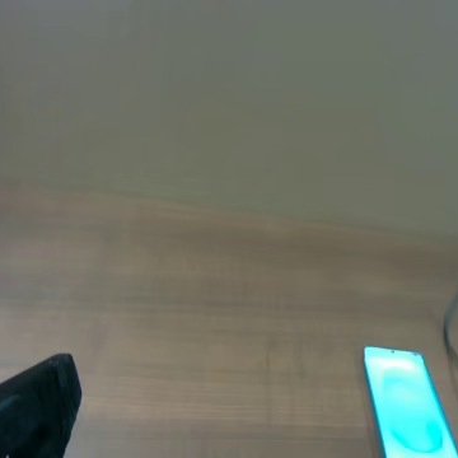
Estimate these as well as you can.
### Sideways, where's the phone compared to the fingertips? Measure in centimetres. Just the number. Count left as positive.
-11.9

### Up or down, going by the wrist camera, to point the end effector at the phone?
down

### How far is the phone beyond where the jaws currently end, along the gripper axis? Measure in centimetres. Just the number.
18.5

